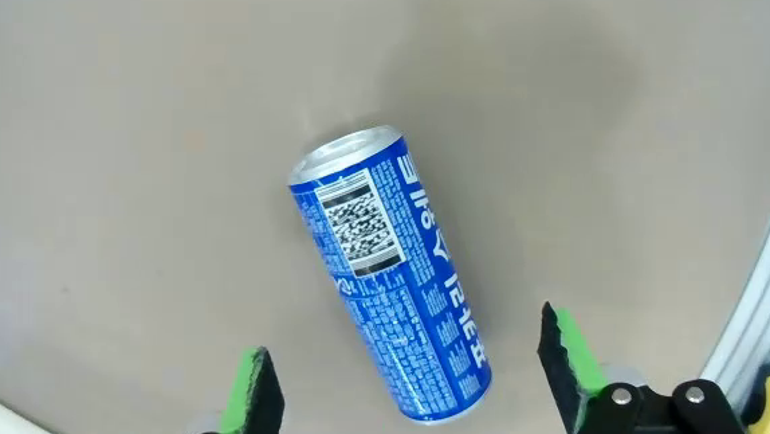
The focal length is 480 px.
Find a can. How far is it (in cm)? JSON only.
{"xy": [357, 188], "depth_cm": 18.8}
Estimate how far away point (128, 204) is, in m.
0.251
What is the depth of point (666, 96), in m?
0.207
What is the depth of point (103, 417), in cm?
31.3
